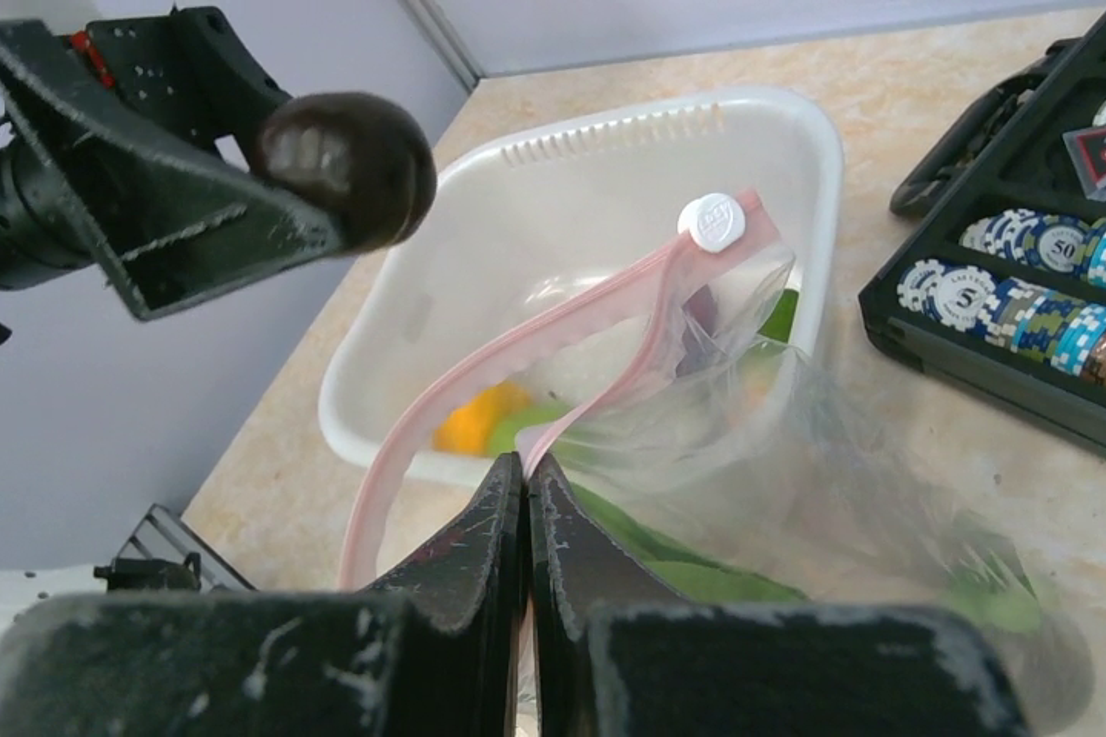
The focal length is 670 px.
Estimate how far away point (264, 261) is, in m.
0.235
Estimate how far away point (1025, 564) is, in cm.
34.4
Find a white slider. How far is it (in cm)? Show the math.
Pixel: (711, 223)
Edges: (694, 240), (734, 200)
Size in pixels = √((734 - 694)² + (240 - 200)²) = 57 px
True size ≈ 1.5 cm
Depth = focal length · true size / size in pixels = 670 · 1.5 / 57 = 17.6 cm
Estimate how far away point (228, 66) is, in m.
0.270
